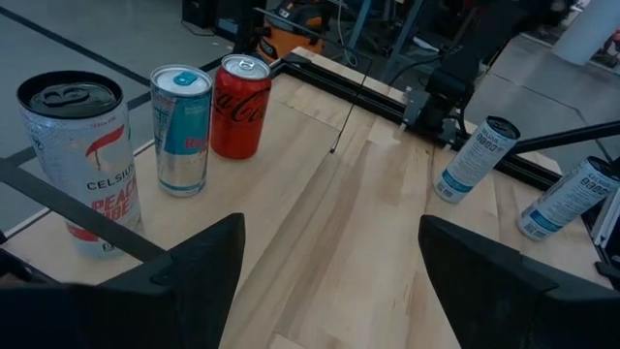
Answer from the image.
Input: Suppose the frame were flipped horizontally; would the canned beverage at <74, 108> then be rightward of the white can at <494, 139>?
A. no
B. yes
Output: B.
Input: If a depth cutoff kept only the closer of the white can at <494, 139> and the canned beverage at <74, 108>, would the white can at <494, 139> be cut out?
A. no
B. yes
Output: B.
Input: Suppose a fan blew on the canned beverage at <74, 108> from the side that faces the centre of the picture. Which way would it get pushed, right or left?
A. left
B. right
Output: A.
Input: Dragging both straight at the camera, does the white can at <494, 139> reach it before the canned beverage at <74, 108>?
A. no
B. yes
Output: A.
